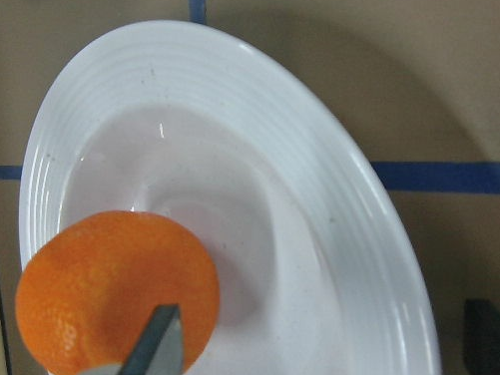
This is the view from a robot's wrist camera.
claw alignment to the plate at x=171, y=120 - 5.7 centimeters left, 6.4 centimeters up
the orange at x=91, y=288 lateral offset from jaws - 7.8 centimeters left
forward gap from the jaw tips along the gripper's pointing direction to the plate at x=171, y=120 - 3.0 centimeters
